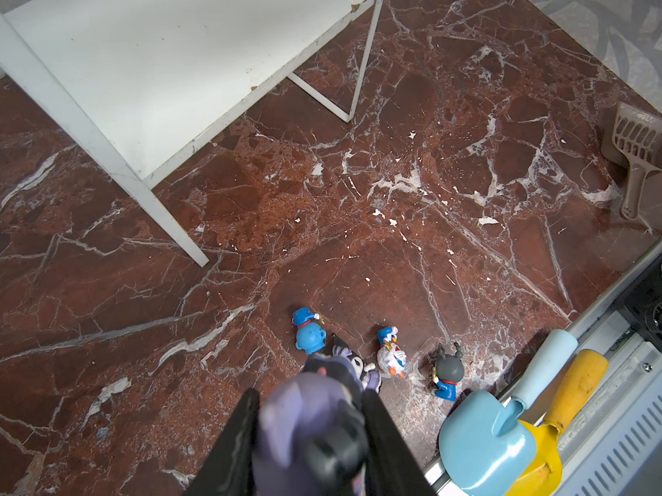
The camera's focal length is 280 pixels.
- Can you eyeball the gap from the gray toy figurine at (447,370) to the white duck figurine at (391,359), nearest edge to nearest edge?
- 3.4 cm
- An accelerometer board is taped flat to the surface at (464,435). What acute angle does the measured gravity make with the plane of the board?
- 60 deg
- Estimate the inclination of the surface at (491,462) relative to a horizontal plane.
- 13 deg
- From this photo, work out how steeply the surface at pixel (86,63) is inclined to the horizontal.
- 1 deg
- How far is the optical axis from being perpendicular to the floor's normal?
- 69 deg
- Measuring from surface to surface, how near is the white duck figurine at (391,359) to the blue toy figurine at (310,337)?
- 5.8 cm
